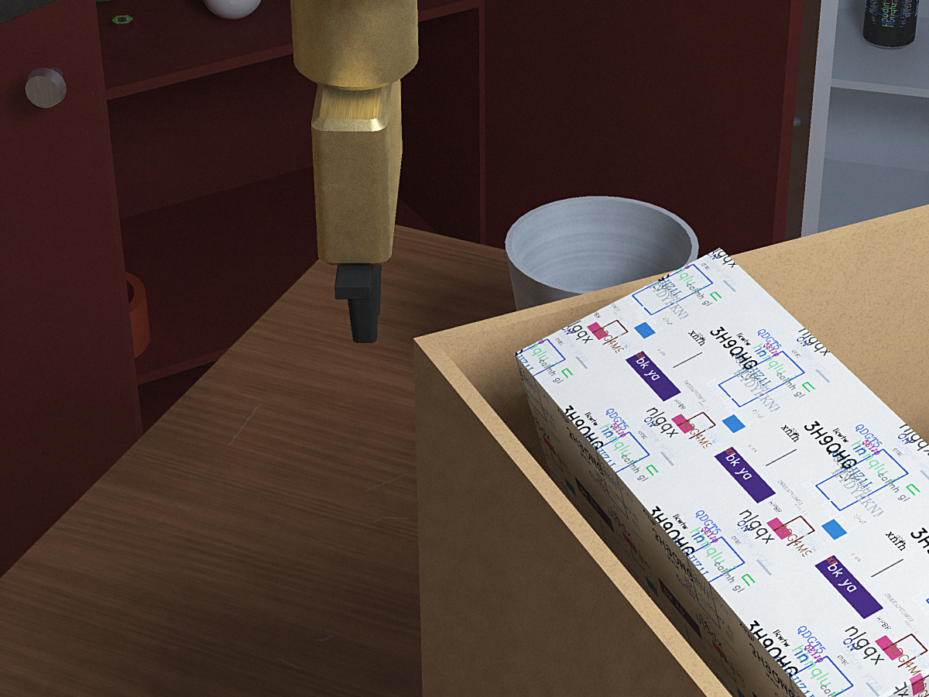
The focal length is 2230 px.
The surface at (578, 203) appears at a camera distance of 103 centimetres.
The distance between the lens and the surface at (481, 622) is 69 centimetres.
The surface at (427, 206) and the surface at (817, 50) sit about 51 centimetres from each other.
The picture puts the surface at (807, 180) at a depth of 184 centimetres.
Measured in 3D, the distance from the surface at (807, 180) to the surface at (481, 622) is 120 centimetres.
distance from the surface at (97, 112) to the surface at (644, 219) is roughly 62 centimetres
Comparing how far the surface at (644, 219) and the surface at (97, 112) are from the camera, the nearer is the surface at (644, 219).
